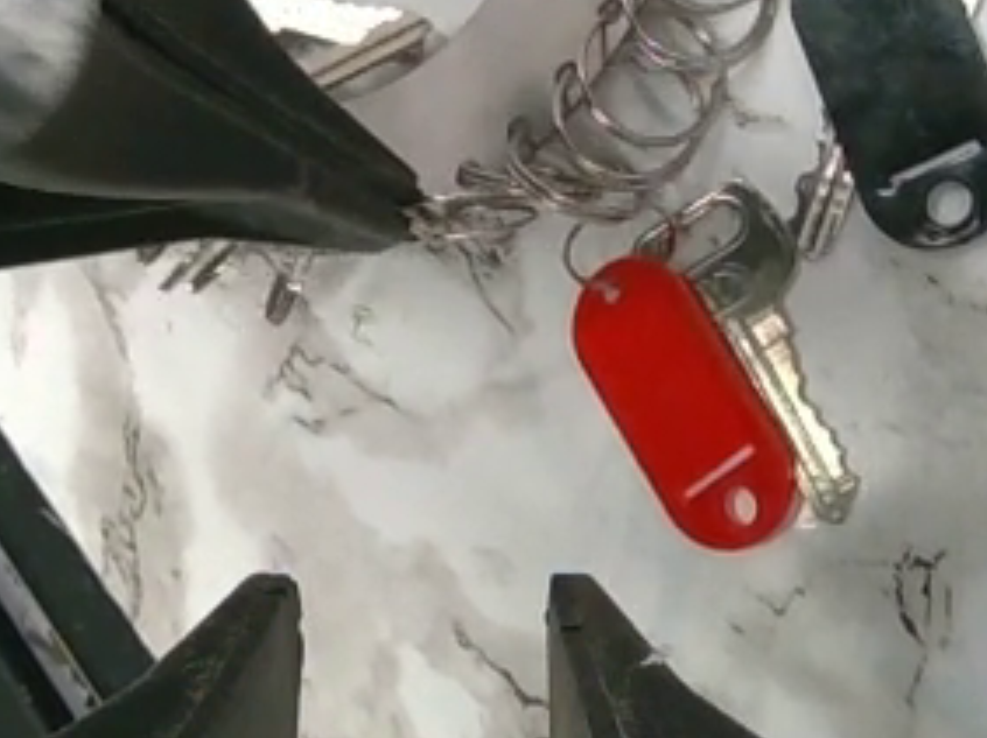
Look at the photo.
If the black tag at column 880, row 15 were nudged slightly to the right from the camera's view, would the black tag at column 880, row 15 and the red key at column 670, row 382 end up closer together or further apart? Further apart.
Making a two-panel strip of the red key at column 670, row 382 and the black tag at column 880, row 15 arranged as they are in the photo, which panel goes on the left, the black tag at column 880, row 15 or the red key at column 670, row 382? The red key.
